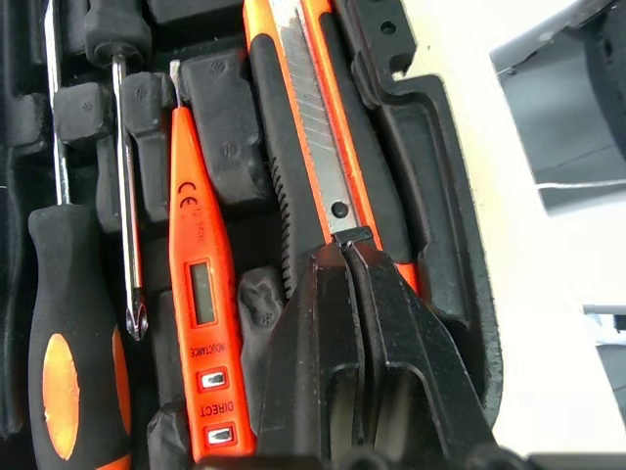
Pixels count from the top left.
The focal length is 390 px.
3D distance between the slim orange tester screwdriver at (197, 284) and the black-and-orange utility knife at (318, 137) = 2 inches.
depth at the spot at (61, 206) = 5 inches.
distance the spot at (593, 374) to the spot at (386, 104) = 4 inches.
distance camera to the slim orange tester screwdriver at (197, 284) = 4 inches.
